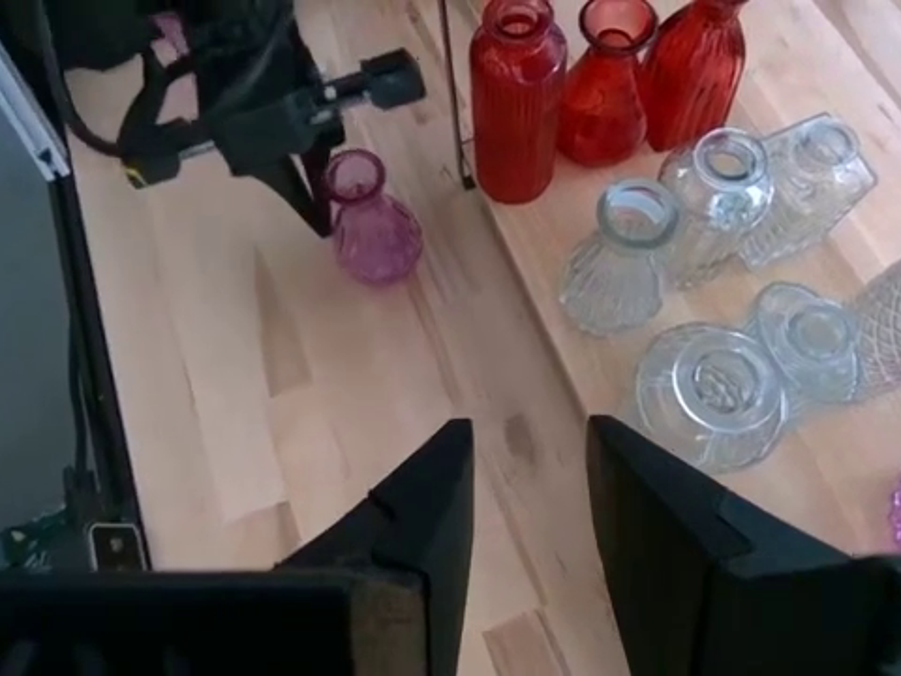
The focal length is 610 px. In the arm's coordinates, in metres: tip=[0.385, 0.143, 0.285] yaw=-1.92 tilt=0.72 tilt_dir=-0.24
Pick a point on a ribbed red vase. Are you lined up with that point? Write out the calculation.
Ribbed red vase: at (693, 66)
Where the gripper would land if lowered straight down: (534, 531)
Error right in the picture ≈ 0.109 m
Error up in the picture ≈ 0.271 m
Picture right, in the arm's axes = (cos(yaw), sin(yaw)) = (cos(-1.92), sin(-1.92)) = (-0.342, -0.940)
Picture up, in the arm's axes = (-sin(yaw), cos(yaw)) = (0.940, -0.342)
Move = error right × picture right + error up × picture up = 0.109 × (-0.342, -0.940) + 0.271 × (0.940, -0.342) = (0.217, -0.195) m
Target = tip + move = (0.385, 0.143) + (0.217, -0.195) = (0.602, -0.052) m
Length of the move = √(0.217² + (-0.195)²) = 0.292 m
Lined up (within 0.02 m)? 0.292 ≥ 0.02, so no
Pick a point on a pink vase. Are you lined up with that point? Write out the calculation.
Pink vase: at (376, 228)
Where the gripper would land if lowered straight down: (534, 531)
Error right in the picture ≈ -0.095 m
Error up in the picture ≈ 0.185 m
Picture right, in the arm's axes = (cos(yaw), sin(yaw)) = (cos(-1.92), sin(-1.92)) = (-0.342, -0.940)
Picture up, in the arm's axes = (-sin(yaw), cos(yaw)) = (0.940, -0.342)
Move = error right × picture right + error up × picture up = -0.095 × (-0.342, -0.940) + 0.185 × (0.940, -0.342) = (0.206, 0.026) m
Target = tip + move = (0.385, 0.143) + (0.206, 0.026) = (0.591, 0.169) m
Length of the move = √(0.206² + 0.026²) = 0.208 m
Lined up (within 0.02 m)? 0.208 ≥ 0.02, so no
